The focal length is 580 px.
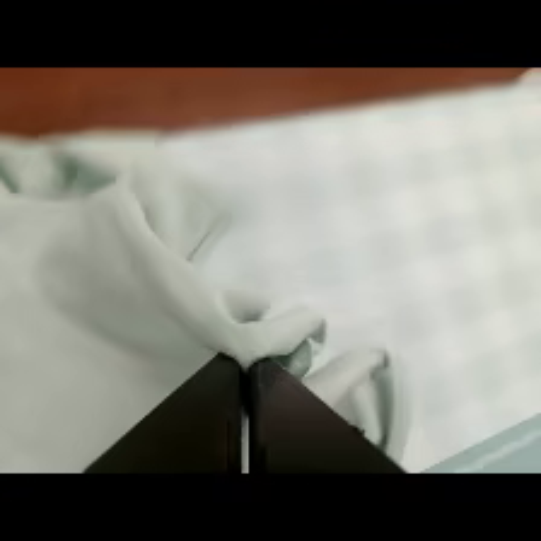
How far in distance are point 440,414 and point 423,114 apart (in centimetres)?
35.3

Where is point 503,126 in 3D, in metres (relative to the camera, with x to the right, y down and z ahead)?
(0.320, -0.195, 0.739)

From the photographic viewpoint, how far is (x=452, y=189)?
68.3 centimetres

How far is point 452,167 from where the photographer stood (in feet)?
2.267

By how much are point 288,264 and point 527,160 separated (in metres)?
0.379

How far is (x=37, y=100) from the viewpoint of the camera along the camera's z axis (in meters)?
0.515

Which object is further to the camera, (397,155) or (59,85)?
(397,155)

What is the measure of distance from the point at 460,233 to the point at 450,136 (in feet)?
0.404

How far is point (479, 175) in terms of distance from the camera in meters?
0.704

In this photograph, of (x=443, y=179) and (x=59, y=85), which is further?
(x=443, y=179)

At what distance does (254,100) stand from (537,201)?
38.4 centimetres

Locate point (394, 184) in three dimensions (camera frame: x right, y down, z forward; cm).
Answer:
(16.1, -10.7, 65.3)

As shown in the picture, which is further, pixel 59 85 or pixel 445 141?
pixel 445 141

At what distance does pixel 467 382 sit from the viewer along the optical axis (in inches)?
24.57

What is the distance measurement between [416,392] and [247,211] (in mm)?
255

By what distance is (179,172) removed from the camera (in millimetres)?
563

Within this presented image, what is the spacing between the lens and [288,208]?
596 millimetres

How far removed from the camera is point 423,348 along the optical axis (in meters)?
0.616

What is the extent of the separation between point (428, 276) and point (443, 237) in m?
0.054

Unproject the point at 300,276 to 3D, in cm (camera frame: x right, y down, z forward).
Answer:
(4.9, -0.3, 58.2)

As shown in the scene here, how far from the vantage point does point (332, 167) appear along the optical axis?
2.061ft
